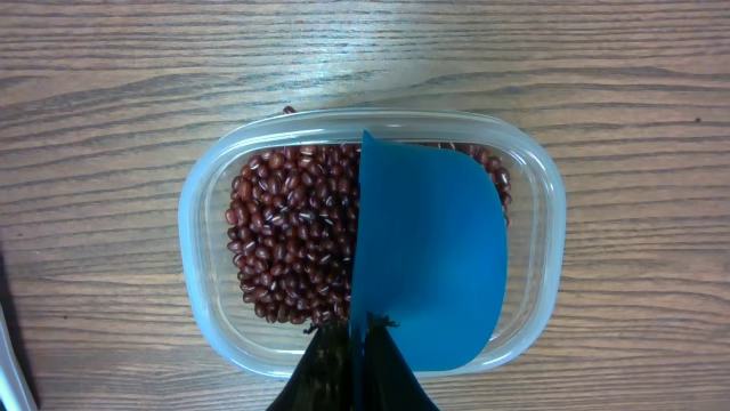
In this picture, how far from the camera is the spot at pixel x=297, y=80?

20.5 centimeters

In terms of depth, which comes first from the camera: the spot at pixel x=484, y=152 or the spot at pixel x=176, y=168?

The spot at pixel x=484, y=152

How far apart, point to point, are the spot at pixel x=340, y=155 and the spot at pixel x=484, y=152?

6.5 centimeters

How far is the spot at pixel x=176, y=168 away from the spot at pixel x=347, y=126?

12.9 centimeters

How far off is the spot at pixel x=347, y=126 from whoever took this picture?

14.0 centimeters

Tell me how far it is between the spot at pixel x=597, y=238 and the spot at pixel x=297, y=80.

20.8 centimeters

